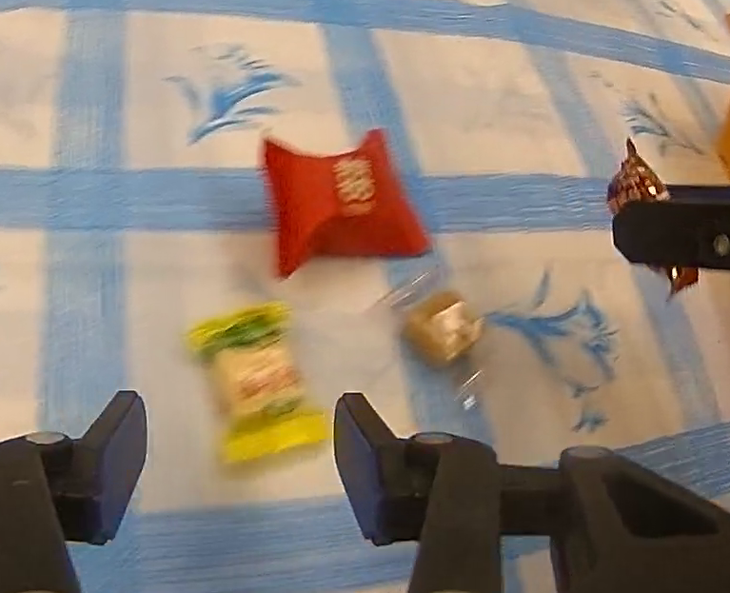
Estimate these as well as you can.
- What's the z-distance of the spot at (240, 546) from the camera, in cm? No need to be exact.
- 19 centimetres
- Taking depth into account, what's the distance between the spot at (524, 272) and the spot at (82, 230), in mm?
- 163 millimetres
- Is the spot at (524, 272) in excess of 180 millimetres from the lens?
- yes
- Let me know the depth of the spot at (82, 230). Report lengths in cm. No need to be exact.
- 22 centimetres
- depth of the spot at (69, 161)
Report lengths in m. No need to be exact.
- 0.23 metres
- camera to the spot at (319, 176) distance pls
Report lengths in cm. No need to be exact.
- 22 centimetres
